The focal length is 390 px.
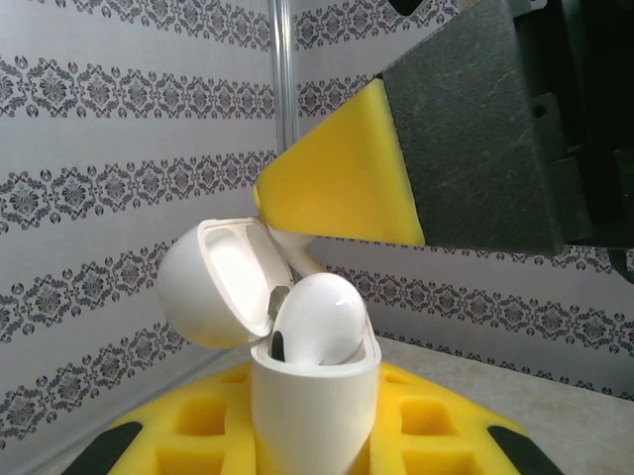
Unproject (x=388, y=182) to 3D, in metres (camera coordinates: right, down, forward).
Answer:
(0.016, -0.012, 0.079)

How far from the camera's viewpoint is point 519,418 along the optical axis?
0.544 m

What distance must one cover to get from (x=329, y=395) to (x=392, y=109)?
5.5 centimetres

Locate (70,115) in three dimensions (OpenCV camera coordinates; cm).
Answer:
(-31.8, -16.7, 51.3)

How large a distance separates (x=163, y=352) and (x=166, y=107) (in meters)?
0.415

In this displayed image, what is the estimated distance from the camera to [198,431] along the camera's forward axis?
2.81 inches

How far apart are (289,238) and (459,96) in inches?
1.97

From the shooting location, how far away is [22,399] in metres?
0.499

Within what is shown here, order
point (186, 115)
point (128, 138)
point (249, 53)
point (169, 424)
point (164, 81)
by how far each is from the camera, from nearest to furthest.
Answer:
point (169, 424), point (128, 138), point (164, 81), point (186, 115), point (249, 53)

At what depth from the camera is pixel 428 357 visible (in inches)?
27.67

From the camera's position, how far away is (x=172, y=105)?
0.638 m

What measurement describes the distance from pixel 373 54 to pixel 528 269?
47.6 cm

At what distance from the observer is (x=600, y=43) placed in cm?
9.0

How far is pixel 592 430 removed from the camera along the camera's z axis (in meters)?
0.514

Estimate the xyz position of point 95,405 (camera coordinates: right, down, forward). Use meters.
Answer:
(-0.323, 0.248, 0.580)

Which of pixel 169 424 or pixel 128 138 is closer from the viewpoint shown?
pixel 169 424

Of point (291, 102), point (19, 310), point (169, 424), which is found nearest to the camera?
point (169, 424)

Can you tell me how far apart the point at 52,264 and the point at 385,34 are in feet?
2.159

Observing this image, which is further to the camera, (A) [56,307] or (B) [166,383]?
(B) [166,383]

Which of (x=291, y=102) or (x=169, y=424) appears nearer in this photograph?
(x=169, y=424)

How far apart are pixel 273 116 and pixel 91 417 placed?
25.46 inches

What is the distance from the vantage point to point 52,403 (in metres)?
0.529

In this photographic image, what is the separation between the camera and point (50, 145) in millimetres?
496
